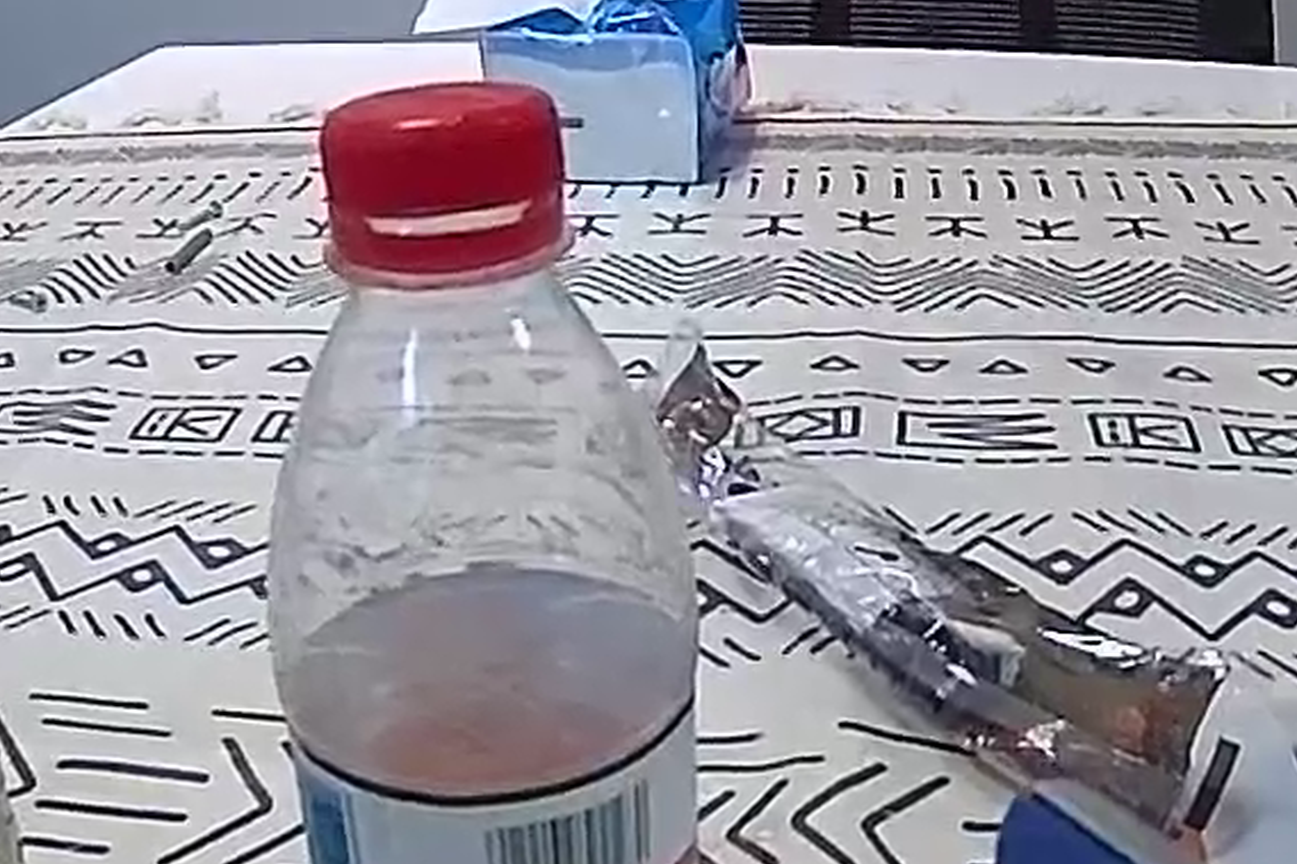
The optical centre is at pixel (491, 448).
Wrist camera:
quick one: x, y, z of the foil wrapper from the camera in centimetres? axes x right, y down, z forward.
(10.3, 4.9, 37.0)
